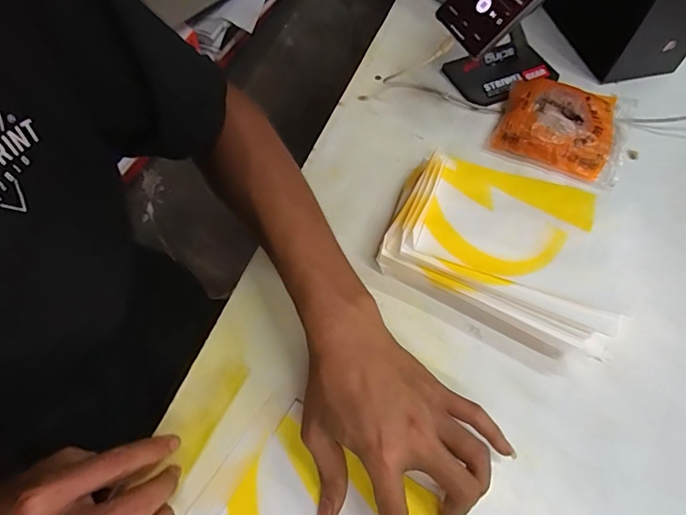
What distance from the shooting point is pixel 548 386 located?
36.9cm

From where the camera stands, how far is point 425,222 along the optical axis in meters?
0.40

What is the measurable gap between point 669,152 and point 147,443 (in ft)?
1.92

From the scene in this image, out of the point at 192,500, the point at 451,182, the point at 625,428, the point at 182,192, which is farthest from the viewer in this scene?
the point at 182,192

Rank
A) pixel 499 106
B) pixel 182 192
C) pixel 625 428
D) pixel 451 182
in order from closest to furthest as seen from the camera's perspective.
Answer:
pixel 625 428, pixel 451 182, pixel 499 106, pixel 182 192

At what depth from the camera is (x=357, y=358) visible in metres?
0.30

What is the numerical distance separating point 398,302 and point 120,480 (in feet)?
0.82

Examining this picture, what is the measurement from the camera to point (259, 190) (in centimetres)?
34.8

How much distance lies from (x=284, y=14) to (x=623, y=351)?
188.8 centimetres

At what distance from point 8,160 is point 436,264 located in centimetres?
30.6

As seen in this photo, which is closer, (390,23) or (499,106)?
(499,106)

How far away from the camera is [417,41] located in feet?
1.88

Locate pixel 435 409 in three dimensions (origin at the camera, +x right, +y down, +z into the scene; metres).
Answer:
(0.063, 0.104, 0.302)

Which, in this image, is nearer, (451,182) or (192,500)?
(192,500)

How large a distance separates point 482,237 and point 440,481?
204mm

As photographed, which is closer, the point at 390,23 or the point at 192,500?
the point at 192,500

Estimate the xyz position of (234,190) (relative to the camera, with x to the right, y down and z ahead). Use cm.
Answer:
(-8.7, -5.4, 35.9)

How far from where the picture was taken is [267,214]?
34.1 cm

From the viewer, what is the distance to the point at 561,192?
420 millimetres

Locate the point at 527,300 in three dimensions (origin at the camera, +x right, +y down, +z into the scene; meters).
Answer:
(0.151, 0.035, 0.361)

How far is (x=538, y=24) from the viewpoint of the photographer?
1.982ft

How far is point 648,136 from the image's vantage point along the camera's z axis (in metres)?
0.51

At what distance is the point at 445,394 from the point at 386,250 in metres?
0.14
